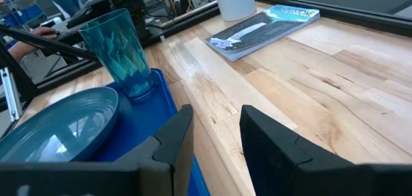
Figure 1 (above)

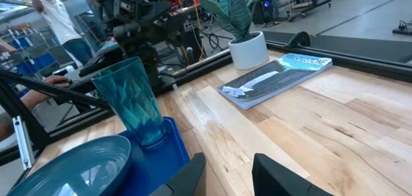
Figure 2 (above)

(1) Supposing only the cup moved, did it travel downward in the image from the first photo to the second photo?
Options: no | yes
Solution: yes
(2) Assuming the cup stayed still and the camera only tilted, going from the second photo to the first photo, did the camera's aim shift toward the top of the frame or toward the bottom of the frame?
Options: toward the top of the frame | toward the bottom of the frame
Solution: toward the bottom of the frame
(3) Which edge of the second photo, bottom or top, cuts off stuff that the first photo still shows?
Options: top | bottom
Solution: bottom
